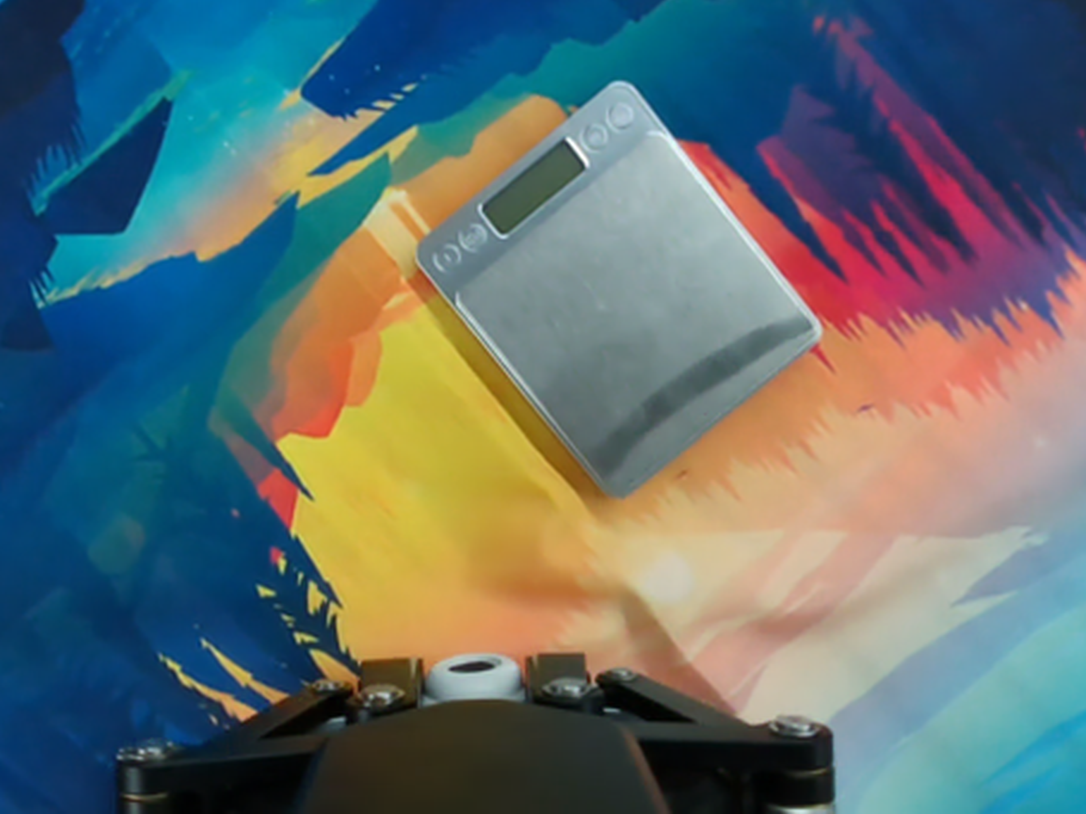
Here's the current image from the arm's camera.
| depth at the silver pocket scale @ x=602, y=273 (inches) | 16.5 |
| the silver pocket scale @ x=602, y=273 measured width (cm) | 10.6 |
